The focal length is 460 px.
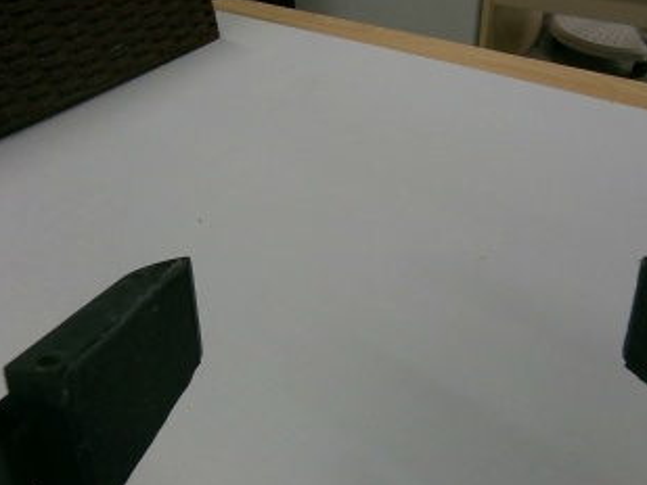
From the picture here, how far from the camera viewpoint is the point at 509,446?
0.583 ft

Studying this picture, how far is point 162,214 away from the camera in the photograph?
0.318 m

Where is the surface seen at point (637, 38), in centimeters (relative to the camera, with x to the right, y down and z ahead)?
(110.1, -71.9, 148.5)

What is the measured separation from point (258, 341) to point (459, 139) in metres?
0.217

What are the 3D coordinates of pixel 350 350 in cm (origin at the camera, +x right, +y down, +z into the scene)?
(1.4, 5.3, 22.2)

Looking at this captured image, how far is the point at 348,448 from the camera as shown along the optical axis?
189 mm

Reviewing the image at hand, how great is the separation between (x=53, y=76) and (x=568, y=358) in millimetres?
460

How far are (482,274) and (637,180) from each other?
13.9 centimetres

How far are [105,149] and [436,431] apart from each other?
0.337m

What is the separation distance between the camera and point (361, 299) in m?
0.243

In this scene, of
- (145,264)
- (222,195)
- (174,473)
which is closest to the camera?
(174,473)

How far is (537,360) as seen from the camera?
0.664ft

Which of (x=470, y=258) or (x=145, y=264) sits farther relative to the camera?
(x=145, y=264)

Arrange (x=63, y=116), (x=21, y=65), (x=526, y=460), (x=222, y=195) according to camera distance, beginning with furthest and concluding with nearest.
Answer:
(x=63, y=116) → (x=21, y=65) → (x=222, y=195) → (x=526, y=460)

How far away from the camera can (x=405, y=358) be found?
0.215 meters

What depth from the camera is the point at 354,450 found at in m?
0.187

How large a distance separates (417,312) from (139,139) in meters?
0.286

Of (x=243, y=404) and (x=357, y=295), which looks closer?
(x=243, y=404)

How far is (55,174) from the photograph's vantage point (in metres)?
0.370

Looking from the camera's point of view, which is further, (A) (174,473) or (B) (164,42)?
(B) (164,42)

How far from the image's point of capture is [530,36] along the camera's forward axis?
5.526 feet

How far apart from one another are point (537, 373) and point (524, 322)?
2.8cm

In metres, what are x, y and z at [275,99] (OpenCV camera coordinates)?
(-0.043, -0.130, 0.420)
